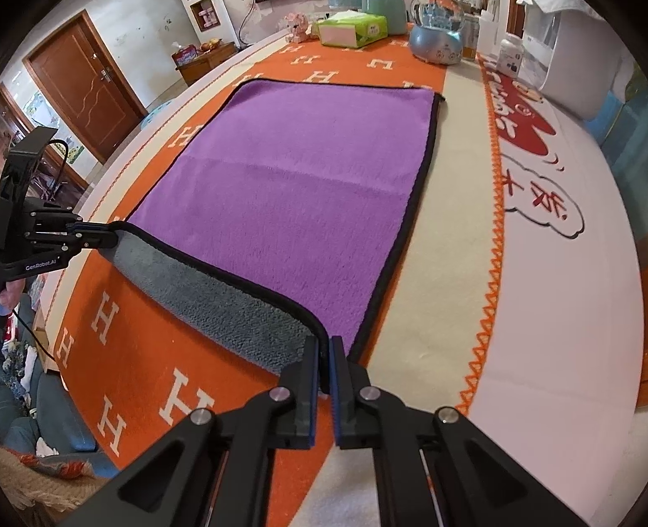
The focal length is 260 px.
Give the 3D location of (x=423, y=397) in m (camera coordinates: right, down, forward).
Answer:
(0.062, 0.082, 0.133)

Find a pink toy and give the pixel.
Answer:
(297, 27)

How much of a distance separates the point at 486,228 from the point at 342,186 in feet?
0.41

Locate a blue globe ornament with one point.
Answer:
(438, 44)

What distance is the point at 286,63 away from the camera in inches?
14.91

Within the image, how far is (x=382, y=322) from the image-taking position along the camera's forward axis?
0.16 metres

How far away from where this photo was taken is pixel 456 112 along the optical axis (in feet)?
0.81

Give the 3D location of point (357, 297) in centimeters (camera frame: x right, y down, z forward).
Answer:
(2.2, 2.2, 16.3)

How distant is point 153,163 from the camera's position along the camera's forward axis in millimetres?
295

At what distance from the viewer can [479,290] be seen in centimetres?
15.6

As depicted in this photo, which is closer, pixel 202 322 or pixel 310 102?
pixel 202 322

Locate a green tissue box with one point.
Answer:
(355, 30)

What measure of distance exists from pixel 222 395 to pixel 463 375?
163 millimetres

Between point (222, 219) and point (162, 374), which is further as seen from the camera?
point (222, 219)

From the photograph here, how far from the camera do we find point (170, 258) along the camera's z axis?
0.19 metres

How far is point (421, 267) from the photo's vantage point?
17.0cm

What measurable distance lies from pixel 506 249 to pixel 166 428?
12.06 inches

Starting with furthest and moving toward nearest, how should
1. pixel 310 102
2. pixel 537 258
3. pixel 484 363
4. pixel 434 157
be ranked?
pixel 310 102, pixel 434 157, pixel 537 258, pixel 484 363

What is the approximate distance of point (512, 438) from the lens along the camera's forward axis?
10.6 cm

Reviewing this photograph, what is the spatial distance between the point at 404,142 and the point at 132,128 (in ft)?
12.19
